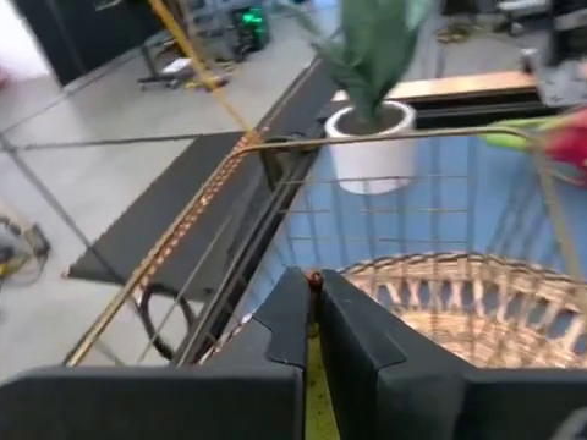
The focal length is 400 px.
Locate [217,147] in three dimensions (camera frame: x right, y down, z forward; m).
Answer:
(-0.522, -0.494, 2.680)

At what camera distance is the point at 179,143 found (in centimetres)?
287.8

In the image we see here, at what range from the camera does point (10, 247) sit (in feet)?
7.119

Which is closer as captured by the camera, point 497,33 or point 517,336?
point 517,336

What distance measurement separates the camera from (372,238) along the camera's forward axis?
0.404 m

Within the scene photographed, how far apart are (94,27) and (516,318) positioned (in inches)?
198.52

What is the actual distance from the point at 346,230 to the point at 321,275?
1.078 ft

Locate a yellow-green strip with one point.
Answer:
(311,368)

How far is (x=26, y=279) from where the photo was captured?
197.0cm

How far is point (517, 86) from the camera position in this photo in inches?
21.76

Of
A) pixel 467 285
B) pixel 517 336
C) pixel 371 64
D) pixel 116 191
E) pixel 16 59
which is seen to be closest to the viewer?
pixel 517 336

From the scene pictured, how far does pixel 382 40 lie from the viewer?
14.18 inches

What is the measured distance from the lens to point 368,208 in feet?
1.438

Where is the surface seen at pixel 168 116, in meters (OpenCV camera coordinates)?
(-1.083, -0.891, 3.373)

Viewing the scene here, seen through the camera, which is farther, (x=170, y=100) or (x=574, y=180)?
(x=170, y=100)

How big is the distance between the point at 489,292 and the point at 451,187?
0.155 metres

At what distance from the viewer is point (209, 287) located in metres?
0.391

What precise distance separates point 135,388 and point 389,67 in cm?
40.3
